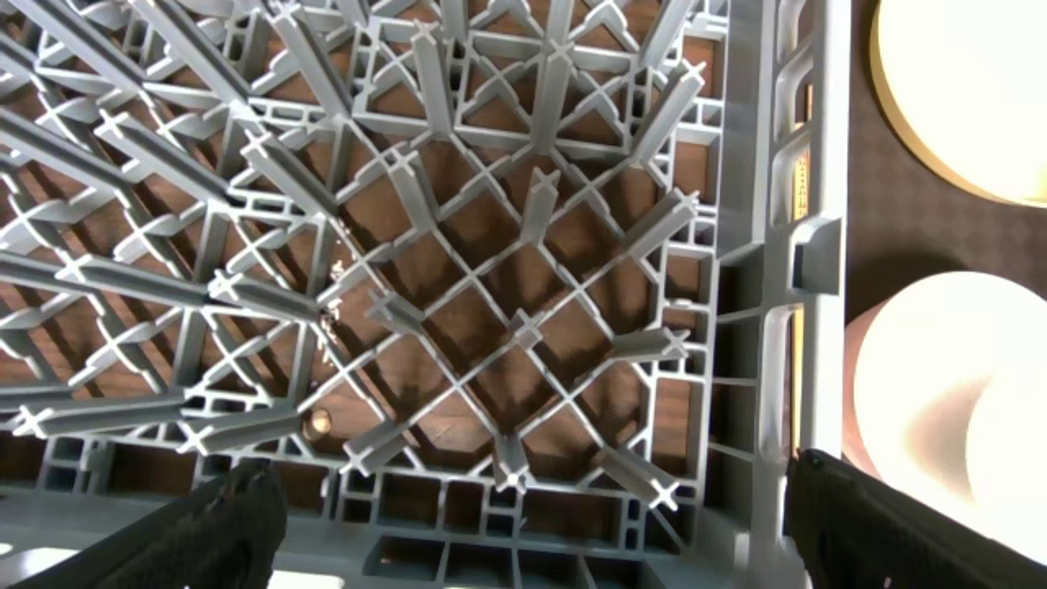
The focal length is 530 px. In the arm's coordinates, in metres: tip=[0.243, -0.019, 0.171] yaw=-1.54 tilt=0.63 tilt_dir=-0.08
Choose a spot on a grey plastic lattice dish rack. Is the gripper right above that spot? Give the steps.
Grey plastic lattice dish rack: pixel (148, 103)
Going straight down, the gripper lands at: (496, 420)
Offset right in the image ≈ -0.180 m
Offset up in the image ≈ 0.156 m
Image right, in the arm's axes = (cos(yaw), sin(yaw)) = (cos(-1.54), sin(-1.54)) = (0.031, -1.000)
Image up, in the arm's axes = (-sin(yaw), cos(yaw)) = (1.000, 0.031)
Move = offset right * image right + offset up * image up = -0.180 * (0.031, -1.000) + 0.156 * (1.000, 0.031) = (0.150, 0.185) m
New position = tip + move = (0.243, -0.019) + (0.150, 0.185) = (0.393, 0.166) m
Length of the move = sqrt(0.150^2 + 0.185^2) = 0.238 m
Lined up (within 0.02 m)? 0.238 >= 0.02, so no
